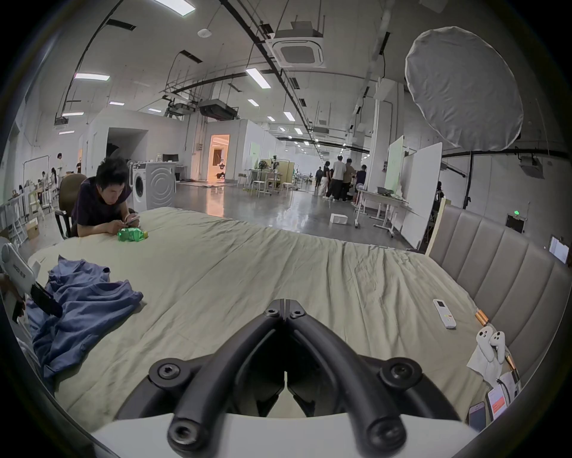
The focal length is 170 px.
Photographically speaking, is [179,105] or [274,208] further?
[179,105]

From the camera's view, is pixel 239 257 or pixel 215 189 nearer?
pixel 239 257

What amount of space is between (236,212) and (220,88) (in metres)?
6.092

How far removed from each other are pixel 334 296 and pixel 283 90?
7447 millimetres

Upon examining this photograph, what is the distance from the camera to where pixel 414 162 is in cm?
260.2

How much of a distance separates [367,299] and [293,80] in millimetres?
7740

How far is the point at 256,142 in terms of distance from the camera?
692.0 centimetres

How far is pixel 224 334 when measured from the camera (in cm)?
29.2

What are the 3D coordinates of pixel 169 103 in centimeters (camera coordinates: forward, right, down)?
(457.7, -479.7, -516.3)

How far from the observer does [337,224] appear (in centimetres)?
325.3

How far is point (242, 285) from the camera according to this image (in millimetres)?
456

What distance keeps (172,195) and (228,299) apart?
274.7 cm

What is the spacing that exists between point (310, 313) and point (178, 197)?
4720mm

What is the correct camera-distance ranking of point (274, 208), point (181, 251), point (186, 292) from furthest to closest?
point (274, 208), point (181, 251), point (186, 292)

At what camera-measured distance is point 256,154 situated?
7.122 metres

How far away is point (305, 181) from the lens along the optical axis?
22.875 feet

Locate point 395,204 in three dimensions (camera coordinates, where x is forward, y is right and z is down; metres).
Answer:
(2.872, 2.158, -0.488)

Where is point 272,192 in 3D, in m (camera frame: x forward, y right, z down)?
(6.030, -0.511, -1.331)

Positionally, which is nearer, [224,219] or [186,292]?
[186,292]

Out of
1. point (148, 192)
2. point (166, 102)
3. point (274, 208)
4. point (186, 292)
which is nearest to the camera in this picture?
point (186, 292)

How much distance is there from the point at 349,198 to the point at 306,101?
490.7 centimetres

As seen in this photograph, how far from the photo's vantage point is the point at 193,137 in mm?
6013

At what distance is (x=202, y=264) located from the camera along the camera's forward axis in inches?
20.42
